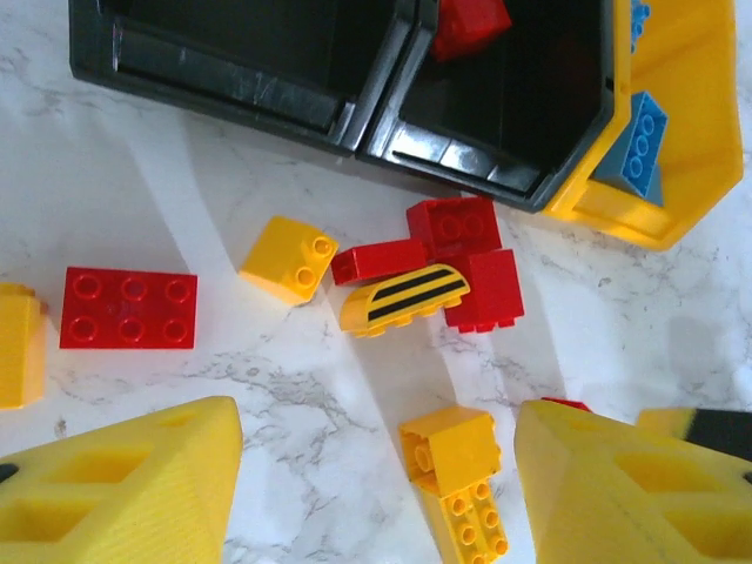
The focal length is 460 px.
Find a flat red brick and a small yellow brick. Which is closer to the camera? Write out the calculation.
Flat red brick: at (127, 308), depth ≈ 18.0 cm
Small yellow brick: at (288, 259), depth ≈ 20.5 cm
Depths: 18.0 < 20.5
Answer: flat red brick
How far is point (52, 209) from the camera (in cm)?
19.1
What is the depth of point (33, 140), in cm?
19.1
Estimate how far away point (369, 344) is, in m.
0.247
